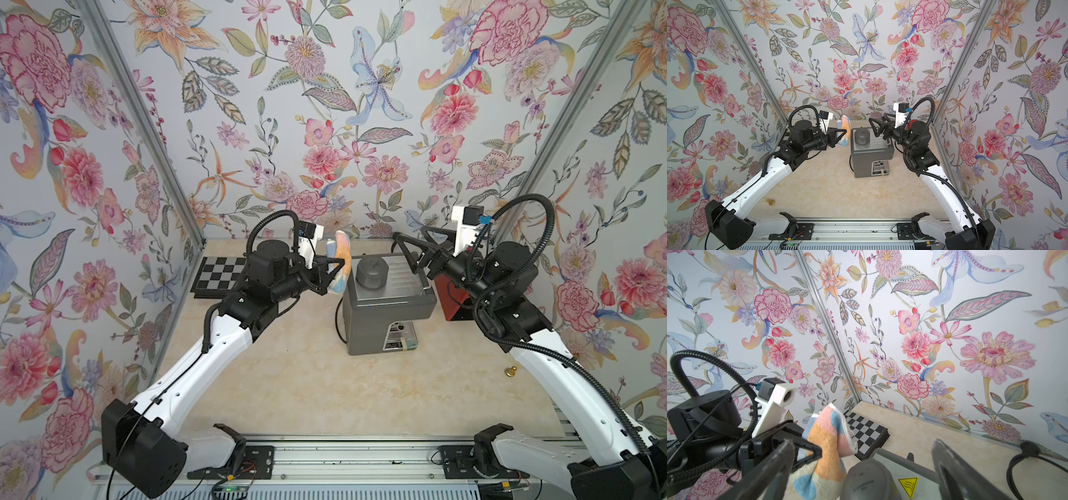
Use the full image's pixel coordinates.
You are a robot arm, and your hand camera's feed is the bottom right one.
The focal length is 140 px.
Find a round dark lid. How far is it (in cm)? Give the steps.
Location: (869, 479)
Edges: (845, 479), (892, 479)
Span in the image = 892 - 845 = 47 px
Actual span: about 6.6 cm
Depth = focal length * actual span / span in the image = 140 * 6.6 / 47 = 19.7 cm
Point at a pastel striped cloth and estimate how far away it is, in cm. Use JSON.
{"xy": [827, 440], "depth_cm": 22.2}
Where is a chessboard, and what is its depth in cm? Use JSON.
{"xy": [866, 433], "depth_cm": 65.0}
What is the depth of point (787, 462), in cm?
8.3
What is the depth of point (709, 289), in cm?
54.1
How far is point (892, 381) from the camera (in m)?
0.708
